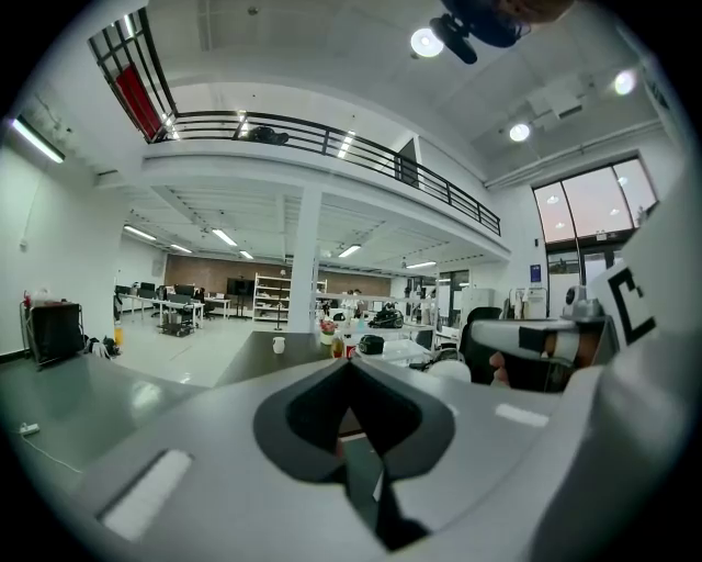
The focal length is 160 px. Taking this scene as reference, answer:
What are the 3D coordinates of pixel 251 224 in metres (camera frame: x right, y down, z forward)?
(-2.147, -1.259, 3.279)

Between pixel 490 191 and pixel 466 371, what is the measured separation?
6194 millimetres

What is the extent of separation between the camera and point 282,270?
6.065 m

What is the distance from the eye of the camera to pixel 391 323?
2112mm

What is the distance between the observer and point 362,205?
2.000m

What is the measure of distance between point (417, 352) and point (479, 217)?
3.559 metres

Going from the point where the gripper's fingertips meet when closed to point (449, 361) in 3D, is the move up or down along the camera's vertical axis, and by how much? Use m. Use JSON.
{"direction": "down", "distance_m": 0.390}

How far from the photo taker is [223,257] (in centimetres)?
533.4

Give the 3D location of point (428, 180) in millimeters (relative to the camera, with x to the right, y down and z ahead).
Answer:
(1524, -1919, 2700)

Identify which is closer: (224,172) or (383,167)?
(224,172)

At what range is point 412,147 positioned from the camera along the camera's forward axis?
295.9 centimetres

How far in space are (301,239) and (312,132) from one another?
1728 mm

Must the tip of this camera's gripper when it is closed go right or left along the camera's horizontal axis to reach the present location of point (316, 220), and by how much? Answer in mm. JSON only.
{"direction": "left", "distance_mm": 351}

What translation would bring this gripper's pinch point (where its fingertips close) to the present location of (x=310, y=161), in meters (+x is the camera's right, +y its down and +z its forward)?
(-0.424, -1.382, 1.481)

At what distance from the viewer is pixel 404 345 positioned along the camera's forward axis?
2621 mm

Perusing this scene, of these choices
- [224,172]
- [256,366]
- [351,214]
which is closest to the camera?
[256,366]

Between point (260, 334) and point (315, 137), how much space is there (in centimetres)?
269.3

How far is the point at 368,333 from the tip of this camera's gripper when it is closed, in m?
1.974

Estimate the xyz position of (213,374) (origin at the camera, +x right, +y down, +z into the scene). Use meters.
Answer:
(-2.056, 1.432, 1.907)

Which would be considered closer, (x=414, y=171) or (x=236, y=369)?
(x=236, y=369)

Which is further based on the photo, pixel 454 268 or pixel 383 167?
pixel 454 268

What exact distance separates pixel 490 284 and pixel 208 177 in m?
6.621

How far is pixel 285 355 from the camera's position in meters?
0.944

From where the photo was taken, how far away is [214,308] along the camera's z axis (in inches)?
201.04

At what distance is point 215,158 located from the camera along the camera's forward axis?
4.236ft

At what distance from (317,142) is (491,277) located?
562.2cm

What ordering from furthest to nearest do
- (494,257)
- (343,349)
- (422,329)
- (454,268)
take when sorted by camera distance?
1. (454,268)
2. (494,257)
3. (422,329)
4. (343,349)
